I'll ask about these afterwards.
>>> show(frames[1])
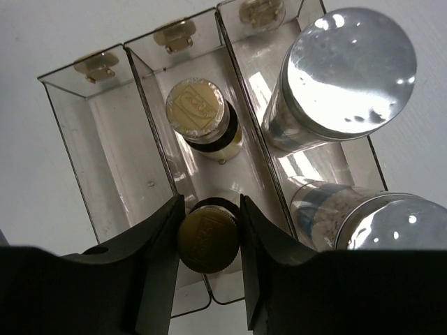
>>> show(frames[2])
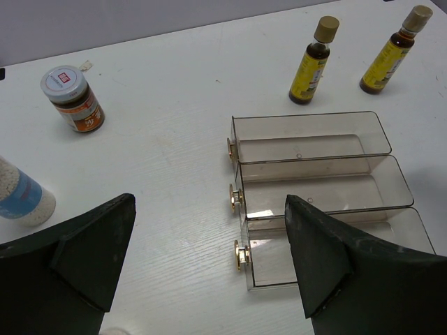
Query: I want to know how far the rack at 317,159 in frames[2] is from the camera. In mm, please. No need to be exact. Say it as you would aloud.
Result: three hundred eighty-six millimetres
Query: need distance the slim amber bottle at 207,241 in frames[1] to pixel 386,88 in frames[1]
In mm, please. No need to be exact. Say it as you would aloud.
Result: one hundred three millimetres
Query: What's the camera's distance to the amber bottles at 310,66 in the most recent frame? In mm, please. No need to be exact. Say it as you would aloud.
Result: four hundred thirty-three millimetres
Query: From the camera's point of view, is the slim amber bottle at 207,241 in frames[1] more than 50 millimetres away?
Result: yep
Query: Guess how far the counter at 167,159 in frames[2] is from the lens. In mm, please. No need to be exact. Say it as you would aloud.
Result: four hundred forty-nine millimetres
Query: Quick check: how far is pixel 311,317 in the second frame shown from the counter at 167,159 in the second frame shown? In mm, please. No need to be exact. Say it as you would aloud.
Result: three hundred seventy-one millimetres
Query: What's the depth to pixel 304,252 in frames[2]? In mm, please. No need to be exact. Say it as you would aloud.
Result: one hundred thirteen millimetres
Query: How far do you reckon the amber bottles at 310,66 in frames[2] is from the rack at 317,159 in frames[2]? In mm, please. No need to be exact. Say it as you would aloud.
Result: one hundred fifty-seven millimetres
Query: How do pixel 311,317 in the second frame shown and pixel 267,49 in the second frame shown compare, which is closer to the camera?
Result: pixel 311,317 in the second frame shown
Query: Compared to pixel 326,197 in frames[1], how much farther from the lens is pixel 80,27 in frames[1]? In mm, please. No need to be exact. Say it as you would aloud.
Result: one hundred seven millimetres
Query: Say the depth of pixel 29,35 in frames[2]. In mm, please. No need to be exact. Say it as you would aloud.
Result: five hundred fifteen millimetres
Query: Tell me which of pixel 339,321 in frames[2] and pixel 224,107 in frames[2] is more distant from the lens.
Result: pixel 224,107 in frames[2]
